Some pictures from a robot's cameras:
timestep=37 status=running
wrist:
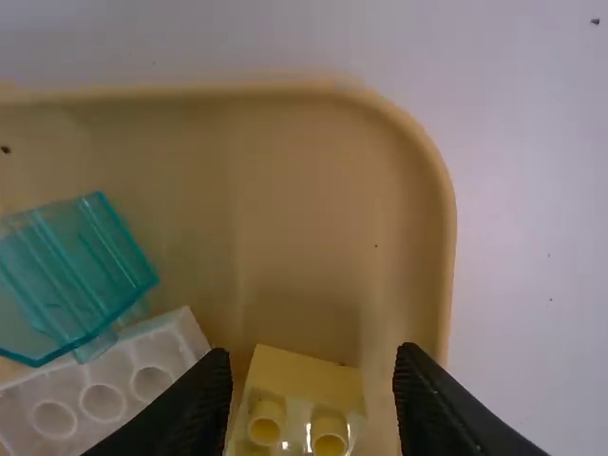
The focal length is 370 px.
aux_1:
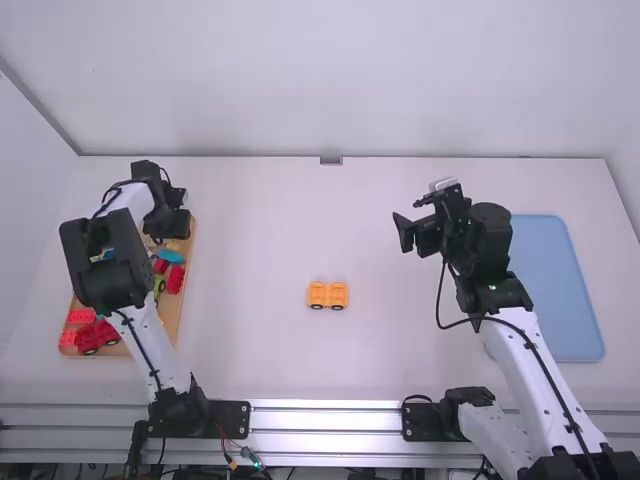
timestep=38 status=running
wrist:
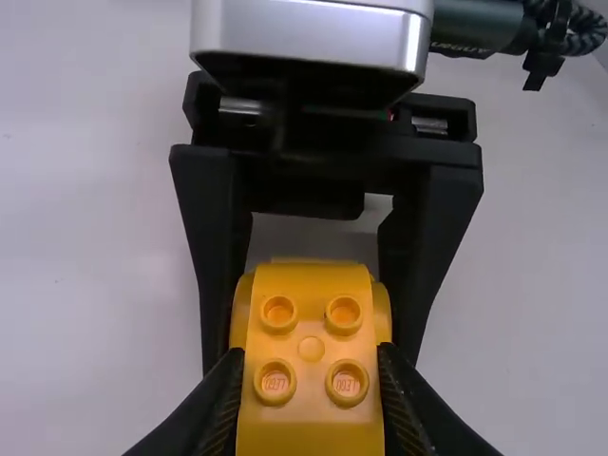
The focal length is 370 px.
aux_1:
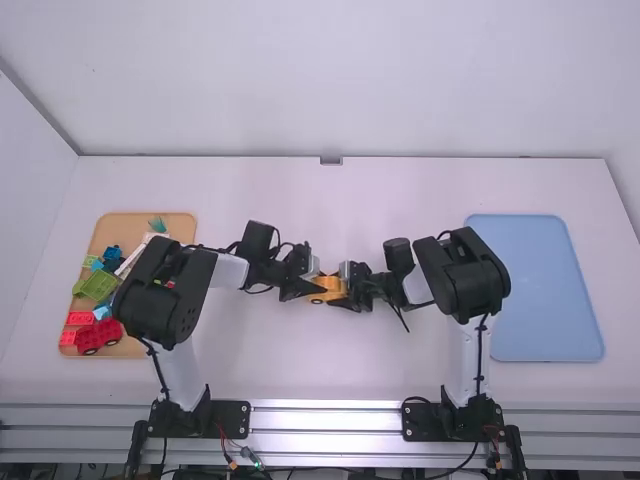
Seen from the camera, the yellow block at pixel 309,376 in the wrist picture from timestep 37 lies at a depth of 10 centimeters.
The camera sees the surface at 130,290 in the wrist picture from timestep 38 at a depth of 16 centimeters.
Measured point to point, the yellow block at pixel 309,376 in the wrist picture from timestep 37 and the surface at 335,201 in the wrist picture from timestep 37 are 5 centimeters apart.
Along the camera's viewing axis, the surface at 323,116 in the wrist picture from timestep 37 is 9 centimeters out.
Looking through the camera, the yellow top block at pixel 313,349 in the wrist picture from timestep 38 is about 9 centimeters away.
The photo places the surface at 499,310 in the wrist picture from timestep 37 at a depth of 11 centimeters.
